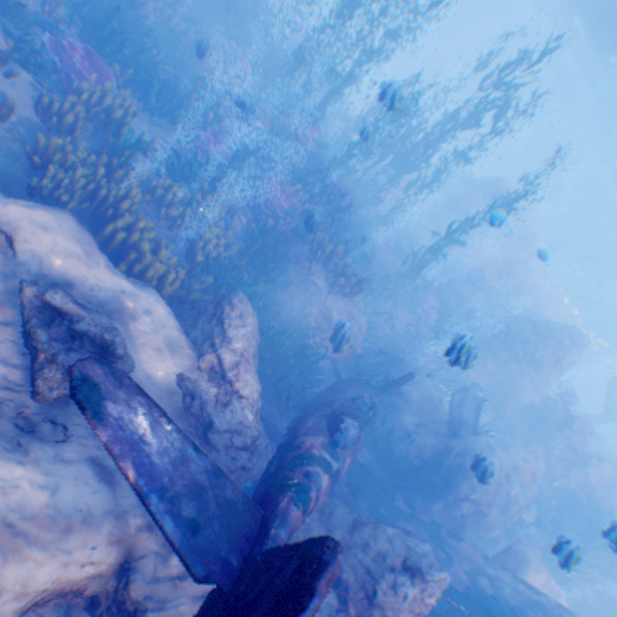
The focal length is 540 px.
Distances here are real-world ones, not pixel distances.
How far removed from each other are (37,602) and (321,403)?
623cm

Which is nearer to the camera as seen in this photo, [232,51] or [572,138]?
[232,51]

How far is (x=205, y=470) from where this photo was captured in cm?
547

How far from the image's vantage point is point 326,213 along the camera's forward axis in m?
15.9

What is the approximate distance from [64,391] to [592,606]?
21.4 metres

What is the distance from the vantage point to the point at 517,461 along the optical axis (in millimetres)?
16696

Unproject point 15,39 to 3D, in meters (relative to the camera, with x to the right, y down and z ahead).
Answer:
(-5.65, -5.05, 10.57)

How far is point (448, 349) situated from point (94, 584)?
244 inches

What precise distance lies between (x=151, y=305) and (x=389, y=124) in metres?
10.7

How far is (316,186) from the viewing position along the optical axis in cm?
1627

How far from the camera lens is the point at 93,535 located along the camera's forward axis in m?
5.31

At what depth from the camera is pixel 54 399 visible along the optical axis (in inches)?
240

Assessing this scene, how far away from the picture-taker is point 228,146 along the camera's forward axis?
15.1 meters

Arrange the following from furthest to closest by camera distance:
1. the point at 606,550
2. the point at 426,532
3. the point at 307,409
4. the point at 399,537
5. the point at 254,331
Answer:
the point at 606,550
the point at 426,532
the point at 307,409
the point at 254,331
the point at 399,537

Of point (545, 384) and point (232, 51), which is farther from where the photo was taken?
point (545, 384)

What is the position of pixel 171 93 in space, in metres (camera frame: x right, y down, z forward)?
(-3.63, -5.44, 14.55)

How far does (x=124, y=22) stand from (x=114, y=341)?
36.1 feet

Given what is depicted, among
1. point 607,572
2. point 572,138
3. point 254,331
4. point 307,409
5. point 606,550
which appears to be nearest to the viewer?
point 254,331

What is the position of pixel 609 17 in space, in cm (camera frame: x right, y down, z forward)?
(1481, -1418, 3137)

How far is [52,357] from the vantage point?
5.65m

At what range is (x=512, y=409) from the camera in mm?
22629

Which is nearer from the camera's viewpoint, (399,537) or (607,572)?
(399,537)

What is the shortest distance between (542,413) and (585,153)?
5641 centimetres
